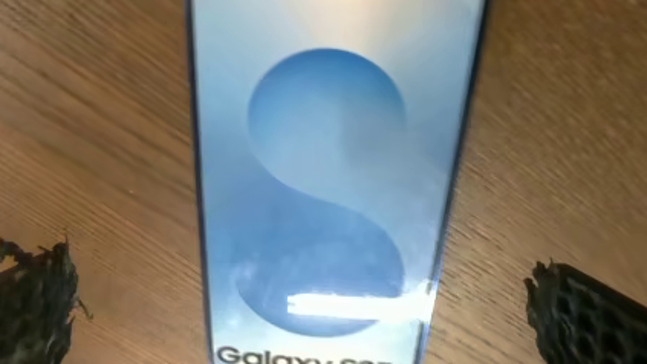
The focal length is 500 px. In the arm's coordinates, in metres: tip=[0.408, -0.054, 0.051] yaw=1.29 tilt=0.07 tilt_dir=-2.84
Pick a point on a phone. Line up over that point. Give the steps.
Phone: at (337, 19)
Spot straight below the gripper: (317, 160)
Gap right in the picture ≈ 0.005 m
Gap up in the picture ≈ 0.040 m
Picture right, in the arm's axes = (cos(yaw), sin(yaw)) = (cos(1.29), sin(1.29)) = (0.277, 0.961)
Picture up, in the arm's axes = (-sin(yaw), cos(yaw)) = (-0.961, 0.277)
Move = gap right * picture right + gap up * picture up = 0.005 * (0.277, 0.961) + 0.040 * (-0.961, 0.277) = (-0.037, 0.016) m
Target = tip + move = (0.408, -0.054) + (-0.037, 0.016) = (0.371, -0.038) m
Length of the move = sqrt((-0.037)^2 + 0.016^2) = 0.040 m
Lined up to begin with (within 0.02 m)? 0.040 >= 0.02, so no
